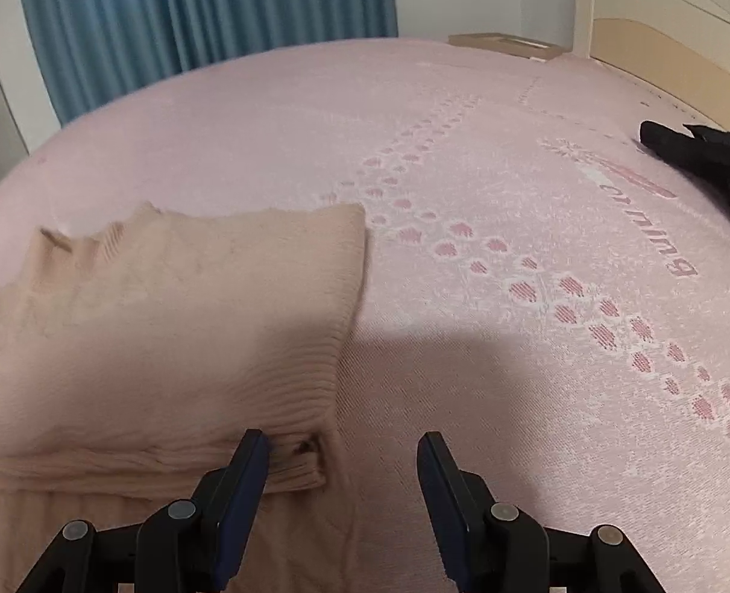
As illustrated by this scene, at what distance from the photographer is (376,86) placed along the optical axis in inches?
20.48

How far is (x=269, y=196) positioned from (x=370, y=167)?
8.8cm

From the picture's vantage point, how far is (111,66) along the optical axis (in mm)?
1319

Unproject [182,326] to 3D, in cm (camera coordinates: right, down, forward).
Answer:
(-8.5, 1.2, 16.0)

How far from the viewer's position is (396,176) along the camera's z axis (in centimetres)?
28.8

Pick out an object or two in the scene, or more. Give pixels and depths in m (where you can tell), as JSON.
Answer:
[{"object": "bedspread", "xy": [516, 357], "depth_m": 0.163}, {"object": "pale headboard", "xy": [698, 37]}]

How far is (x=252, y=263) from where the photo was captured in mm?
199

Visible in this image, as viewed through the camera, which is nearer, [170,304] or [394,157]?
[170,304]

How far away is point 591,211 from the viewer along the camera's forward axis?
0.835 ft

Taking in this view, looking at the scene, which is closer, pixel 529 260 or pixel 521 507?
pixel 521 507

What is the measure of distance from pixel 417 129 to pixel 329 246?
23.4cm

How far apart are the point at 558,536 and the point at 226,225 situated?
24.8 cm

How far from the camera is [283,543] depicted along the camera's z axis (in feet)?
0.340

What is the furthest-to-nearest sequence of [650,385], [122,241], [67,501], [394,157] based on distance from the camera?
[394,157], [122,241], [650,385], [67,501]

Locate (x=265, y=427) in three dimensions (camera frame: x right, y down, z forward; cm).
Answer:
(-3.5, 4.5, 12.1)

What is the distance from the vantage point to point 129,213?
0.293 m

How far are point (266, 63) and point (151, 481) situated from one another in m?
1.045

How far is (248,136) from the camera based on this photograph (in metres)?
0.391
